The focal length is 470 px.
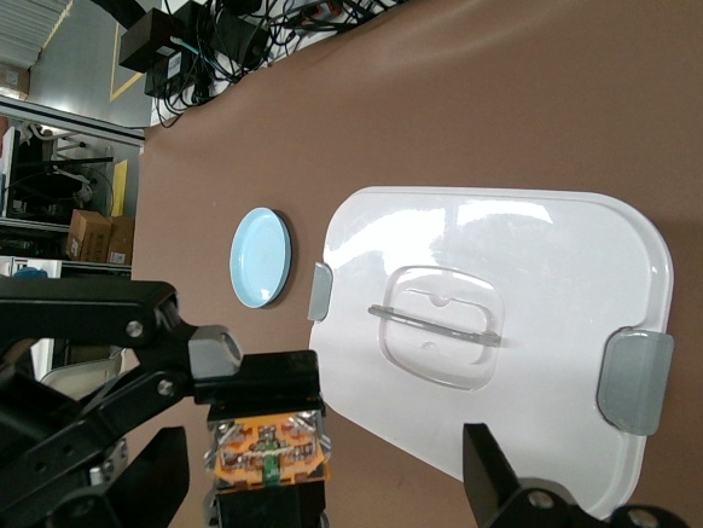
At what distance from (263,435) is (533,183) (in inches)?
18.54

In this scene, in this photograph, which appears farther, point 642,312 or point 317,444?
point 642,312

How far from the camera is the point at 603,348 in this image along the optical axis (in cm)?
30.5

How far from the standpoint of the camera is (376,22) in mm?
712

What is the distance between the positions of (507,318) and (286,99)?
659 mm

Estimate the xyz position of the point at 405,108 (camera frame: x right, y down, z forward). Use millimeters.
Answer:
(76, -219, 655)

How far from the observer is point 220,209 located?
3.322ft

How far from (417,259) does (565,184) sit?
19.3 centimetres

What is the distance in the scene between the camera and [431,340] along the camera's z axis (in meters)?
0.41

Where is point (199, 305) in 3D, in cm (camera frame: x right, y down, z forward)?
(-33.8, 9.2, 104.4)

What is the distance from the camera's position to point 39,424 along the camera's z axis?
0.383 ft

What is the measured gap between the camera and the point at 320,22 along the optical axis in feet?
2.54

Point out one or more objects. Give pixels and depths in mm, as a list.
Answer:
- switch (268, 448): 117 mm

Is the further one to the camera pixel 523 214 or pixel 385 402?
pixel 385 402

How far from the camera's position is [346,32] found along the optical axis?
0.76 meters

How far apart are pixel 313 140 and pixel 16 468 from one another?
28.77 inches

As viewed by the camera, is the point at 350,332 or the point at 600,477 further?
the point at 350,332

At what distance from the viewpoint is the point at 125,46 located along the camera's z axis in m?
1.18
